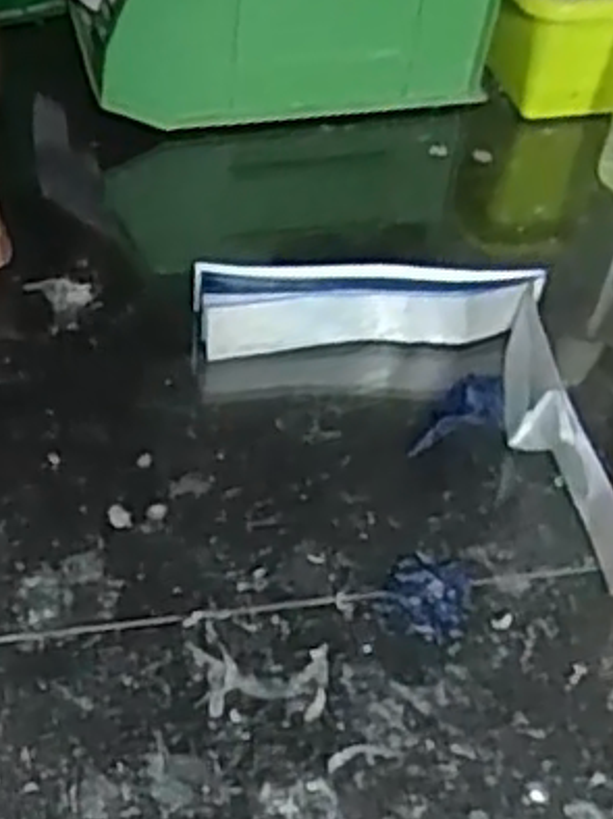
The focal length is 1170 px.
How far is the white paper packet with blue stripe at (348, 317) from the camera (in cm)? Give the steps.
Opposite edges: (193, 297), (539, 297)
Physical span ~ 11.9 cm
Apparent span = 539 - 193 = 346 px
Depth = focal length * physical span / apparent span = 1170 * 11.9 / 346 = 40.2 cm
